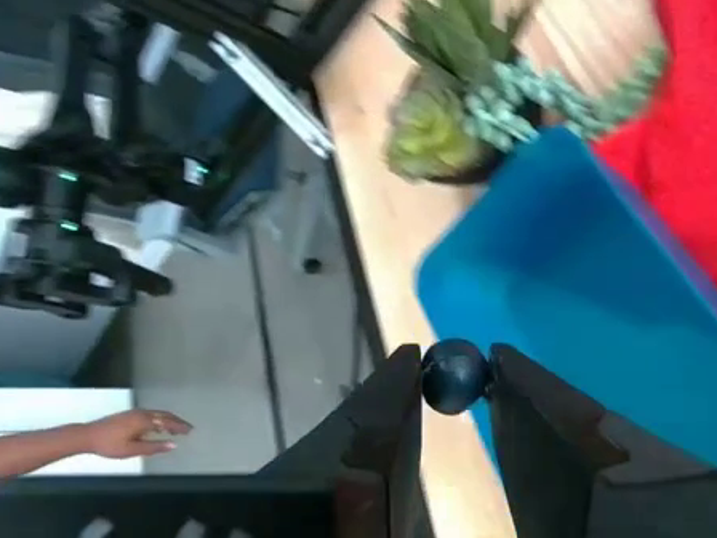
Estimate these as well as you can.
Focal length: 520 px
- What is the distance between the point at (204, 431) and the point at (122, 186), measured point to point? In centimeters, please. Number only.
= 217.5
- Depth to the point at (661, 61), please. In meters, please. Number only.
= 0.275
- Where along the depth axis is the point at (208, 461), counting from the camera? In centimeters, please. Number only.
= 251.2
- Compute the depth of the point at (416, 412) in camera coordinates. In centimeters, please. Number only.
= 8.3
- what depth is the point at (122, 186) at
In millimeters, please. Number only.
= 669
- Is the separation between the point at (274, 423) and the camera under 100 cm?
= nope
